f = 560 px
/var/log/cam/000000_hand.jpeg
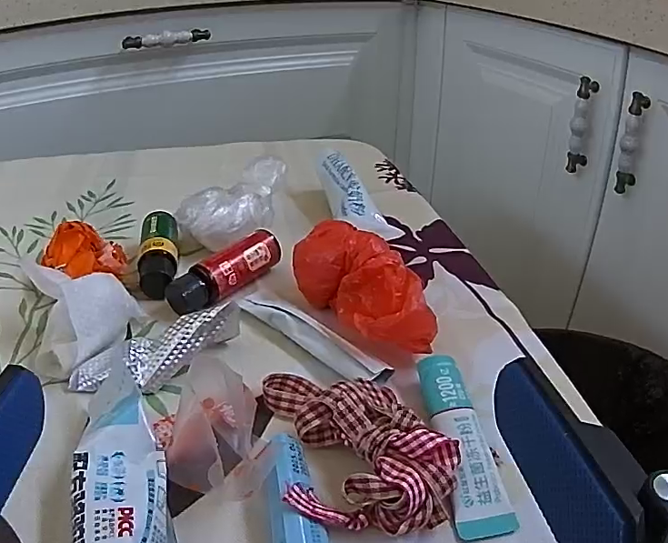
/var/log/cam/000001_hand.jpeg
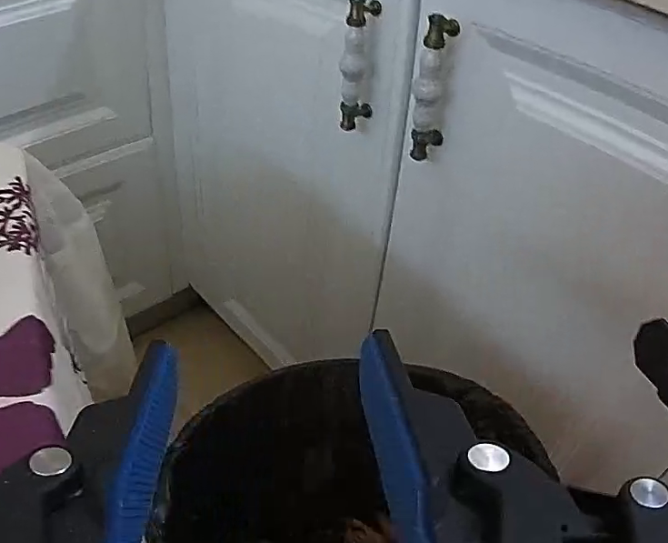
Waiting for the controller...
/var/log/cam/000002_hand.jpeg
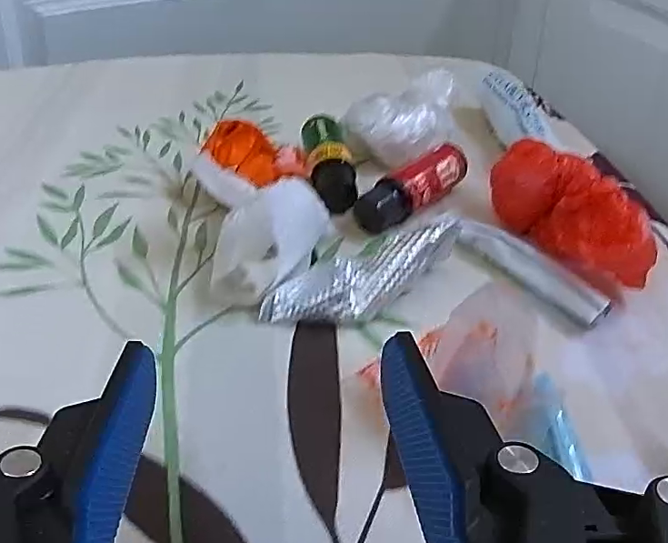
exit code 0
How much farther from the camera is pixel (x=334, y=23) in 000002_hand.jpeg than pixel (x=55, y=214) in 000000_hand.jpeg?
31.8 centimeters
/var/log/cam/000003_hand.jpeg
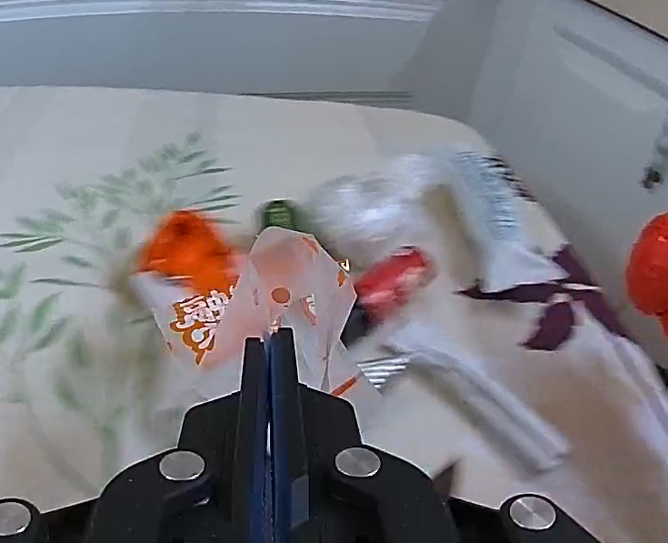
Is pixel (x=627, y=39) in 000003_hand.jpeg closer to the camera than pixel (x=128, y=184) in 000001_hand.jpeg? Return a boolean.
true
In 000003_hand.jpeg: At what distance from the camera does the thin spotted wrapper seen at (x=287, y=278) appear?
approx. 14.4 centimeters
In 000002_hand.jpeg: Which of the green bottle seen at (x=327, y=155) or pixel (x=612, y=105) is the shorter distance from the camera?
the green bottle seen at (x=327, y=155)
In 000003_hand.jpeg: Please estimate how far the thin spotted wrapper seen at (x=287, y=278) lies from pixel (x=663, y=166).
approx. 60.1 centimeters
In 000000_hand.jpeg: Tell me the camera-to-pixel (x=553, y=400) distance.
approx. 9.9 centimeters
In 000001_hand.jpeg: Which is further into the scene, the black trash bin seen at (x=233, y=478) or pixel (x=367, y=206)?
pixel (x=367, y=206)
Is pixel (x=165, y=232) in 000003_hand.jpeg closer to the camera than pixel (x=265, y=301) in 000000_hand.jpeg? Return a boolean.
true
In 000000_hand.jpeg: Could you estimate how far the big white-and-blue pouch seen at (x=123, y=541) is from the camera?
approx. 14.4 centimeters
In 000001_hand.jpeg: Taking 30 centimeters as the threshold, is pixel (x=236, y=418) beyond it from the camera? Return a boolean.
true
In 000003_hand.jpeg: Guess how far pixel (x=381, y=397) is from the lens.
approx. 22.7 centimeters
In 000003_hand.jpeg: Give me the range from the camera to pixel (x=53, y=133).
approx. 34.4 centimeters
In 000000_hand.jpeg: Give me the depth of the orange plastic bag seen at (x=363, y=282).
approx. 25.9 centimeters
